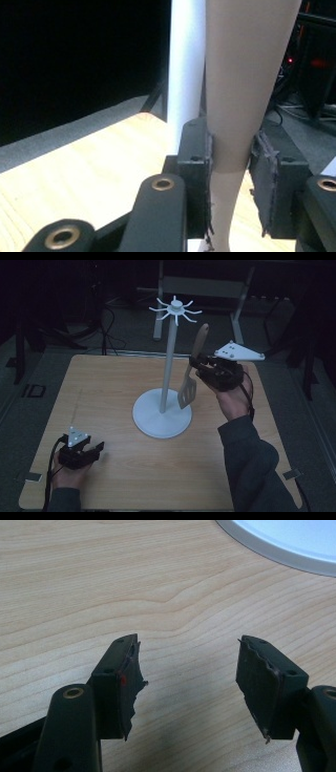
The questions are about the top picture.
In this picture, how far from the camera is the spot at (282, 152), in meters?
0.075
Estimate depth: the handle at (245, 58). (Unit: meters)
0.070
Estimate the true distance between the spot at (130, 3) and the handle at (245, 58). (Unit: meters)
1.603
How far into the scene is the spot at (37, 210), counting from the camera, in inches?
18.3
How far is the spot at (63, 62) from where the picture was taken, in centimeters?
144.6
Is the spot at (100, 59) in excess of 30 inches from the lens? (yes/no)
yes
